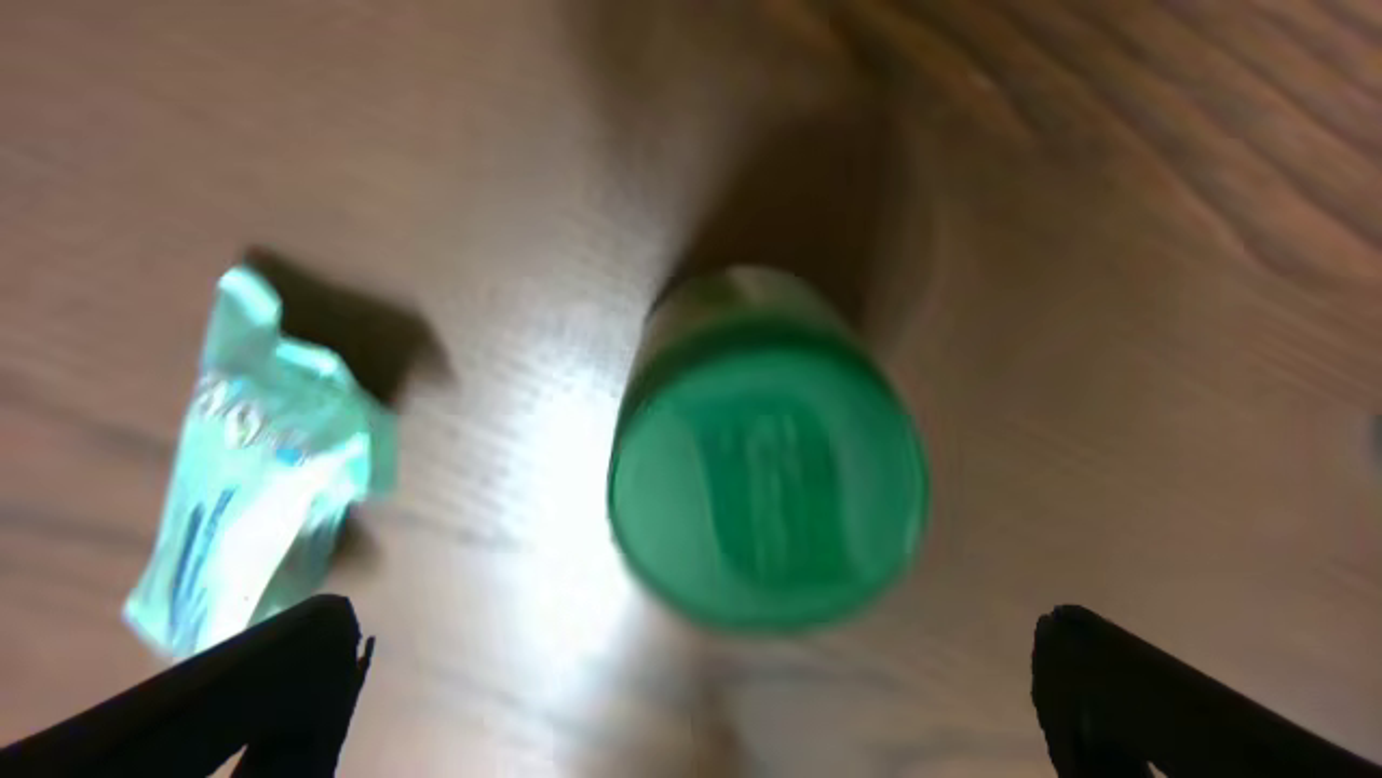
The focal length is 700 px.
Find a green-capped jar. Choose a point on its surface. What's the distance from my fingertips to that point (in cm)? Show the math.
Where the fingertips would meet: pixel (690, 639), depth ≈ 9.5 cm
Green-capped jar: pixel (769, 480), depth ≈ 14.3 cm
Forward = object depth - fingertip depth = 14.3 - 9.5 = 4.8 cm
Right of the fingertips ≈ 1.6 cm
Down from the fingertips ≈ -1.6 cm
Distance = √(forward² + right² + down²) = √(4.8² + 1.6² + (-1.6)²) = 5.3 cm
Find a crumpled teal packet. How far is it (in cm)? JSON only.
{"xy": [247, 467], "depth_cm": 18.7}
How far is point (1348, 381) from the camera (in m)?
0.224
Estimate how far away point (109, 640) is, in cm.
25.6
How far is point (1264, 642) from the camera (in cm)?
25.9
